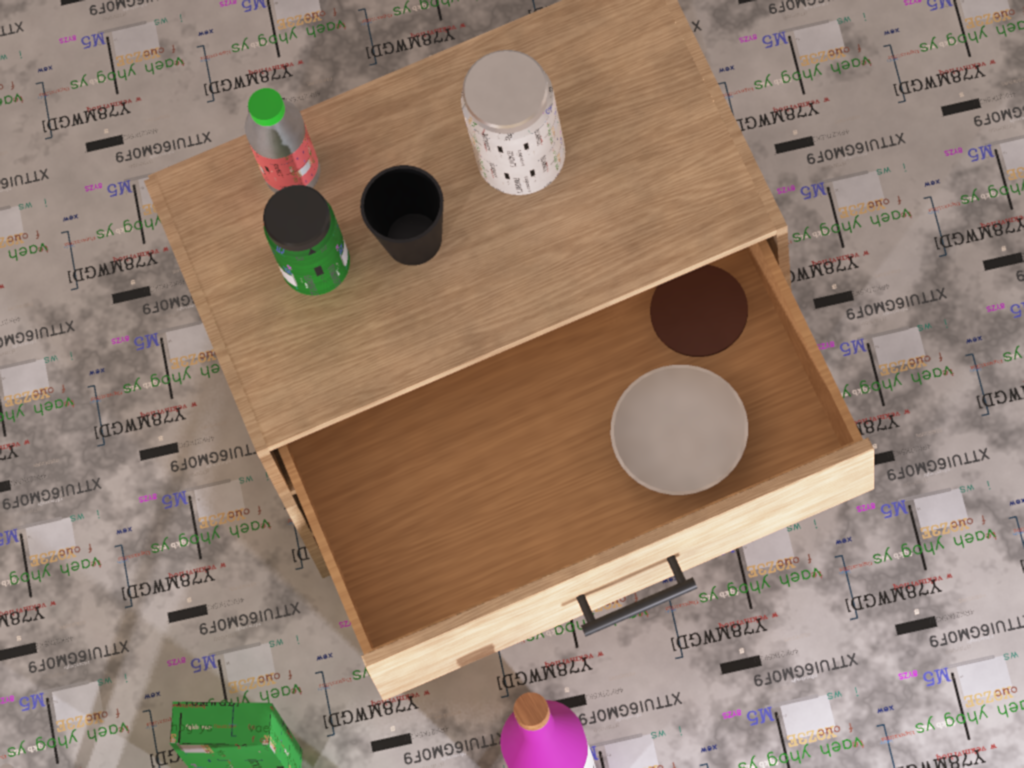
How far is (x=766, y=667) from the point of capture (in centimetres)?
332.1

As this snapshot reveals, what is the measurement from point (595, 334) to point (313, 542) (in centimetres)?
34.9

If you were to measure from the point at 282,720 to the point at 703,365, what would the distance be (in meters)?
0.510

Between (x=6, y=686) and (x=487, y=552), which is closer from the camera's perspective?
(x=487, y=552)

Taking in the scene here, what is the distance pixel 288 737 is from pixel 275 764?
40 millimetres

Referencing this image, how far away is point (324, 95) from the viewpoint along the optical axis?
3.567 meters

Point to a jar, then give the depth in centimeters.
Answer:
[306, 240], 296.5 centimeters

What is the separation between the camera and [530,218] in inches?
121.24

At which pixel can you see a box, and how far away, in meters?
(232,736), 3.160 meters

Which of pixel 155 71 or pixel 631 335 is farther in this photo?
pixel 155 71

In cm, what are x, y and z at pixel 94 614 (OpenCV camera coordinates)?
(-40.6, 22.4, 340.4)

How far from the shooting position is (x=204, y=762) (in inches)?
127.12

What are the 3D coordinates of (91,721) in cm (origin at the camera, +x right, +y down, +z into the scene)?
(-40.5, 32.5, 336.8)

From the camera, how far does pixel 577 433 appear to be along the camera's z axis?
10.295ft

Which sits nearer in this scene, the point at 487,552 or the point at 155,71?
the point at 487,552

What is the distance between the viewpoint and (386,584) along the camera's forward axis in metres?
3.108

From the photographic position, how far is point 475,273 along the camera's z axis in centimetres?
306.7

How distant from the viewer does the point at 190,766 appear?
324.7 centimetres

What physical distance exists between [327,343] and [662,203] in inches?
12.55
